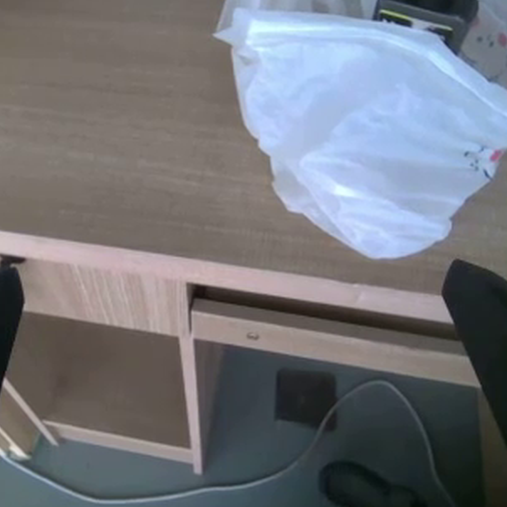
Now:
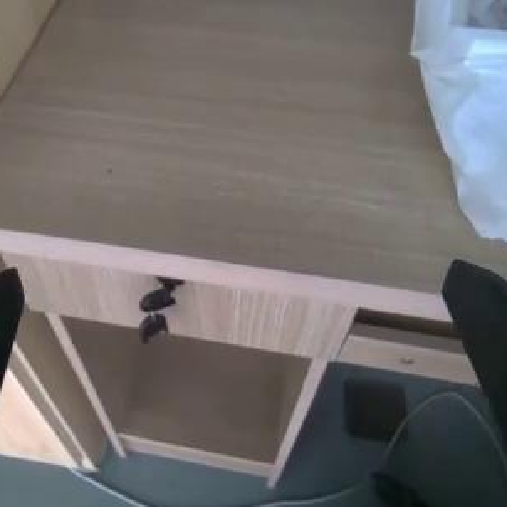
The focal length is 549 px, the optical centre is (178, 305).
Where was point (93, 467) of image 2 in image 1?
[24, 455]
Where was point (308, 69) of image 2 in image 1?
[160, 56]
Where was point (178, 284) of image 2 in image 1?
[20, 261]
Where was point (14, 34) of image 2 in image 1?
out of view
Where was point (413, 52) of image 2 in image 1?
[216, 33]
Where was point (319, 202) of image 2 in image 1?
[142, 180]
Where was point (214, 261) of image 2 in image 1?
[30, 235]
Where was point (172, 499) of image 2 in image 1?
[100, 485]
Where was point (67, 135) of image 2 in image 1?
out of view
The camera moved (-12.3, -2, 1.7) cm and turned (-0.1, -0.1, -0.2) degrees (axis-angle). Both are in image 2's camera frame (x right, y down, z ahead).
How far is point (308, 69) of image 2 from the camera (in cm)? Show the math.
Match in image 1: (160, 56)
Lens distortion: small
Without the rotation = (160, 56) rotated by (0.1, 0.1, 0.2) degrees = (162, 55)
Disparity in x = 162 − 308 = -146 px
Pixels from centre = 162 − 178 = -16 px
Depth = (focal length × move right − pixels from centre × move ahead) ÷ disparity = (549 × (-12.3) − (-16) × 1.7) ÷ (-146) = (-6752.7 − (-27.2)) ÷ (-146) = -6725.5 ÷ (-146) = 46.1 cm
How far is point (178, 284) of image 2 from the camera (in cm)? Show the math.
Match in image 1: (20, 261)
Lens distortion: small
Without the rotation = (20, 261) rotated by (0.1, 0.1, 0.2) degrees = (21, 260)
Disparity in x = 21 − 178 = -157 px
Pixels from centre = 21 − 178 = -157 px
Depth = (focal length × move right − pixels from centre × move ahead) ÷ disparity = (549 × (-12.3) − (-157) × 1.7) ÷ (-157) = (-6752.7 − (-266.9)) ÷ (-157) = -6485.8 ÷ (-157) = 41.3 cm
